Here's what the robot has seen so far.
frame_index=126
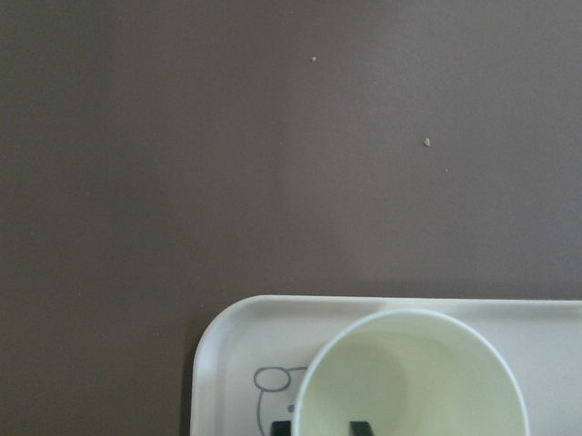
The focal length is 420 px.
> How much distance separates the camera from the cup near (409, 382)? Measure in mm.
219 mm
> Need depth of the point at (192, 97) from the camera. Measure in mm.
232 mm
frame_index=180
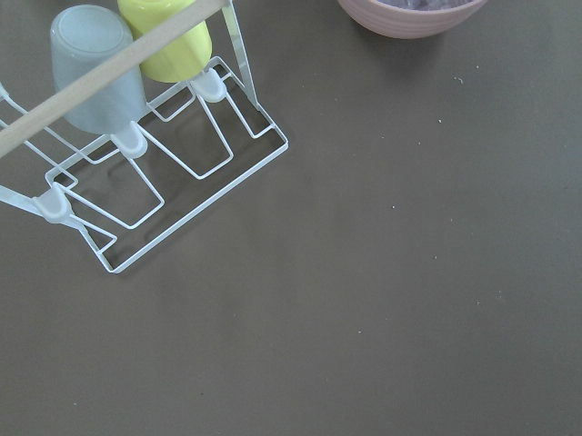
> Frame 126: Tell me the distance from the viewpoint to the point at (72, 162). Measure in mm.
219 mm
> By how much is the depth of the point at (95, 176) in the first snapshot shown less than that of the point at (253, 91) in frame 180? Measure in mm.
217 mm
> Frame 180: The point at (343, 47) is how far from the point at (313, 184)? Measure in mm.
164 mm
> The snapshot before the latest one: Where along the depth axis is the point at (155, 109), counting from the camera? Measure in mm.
229 mm
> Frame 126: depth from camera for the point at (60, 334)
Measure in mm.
207 mm
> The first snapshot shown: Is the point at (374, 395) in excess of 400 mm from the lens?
nope
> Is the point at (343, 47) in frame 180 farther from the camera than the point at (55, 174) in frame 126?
yep
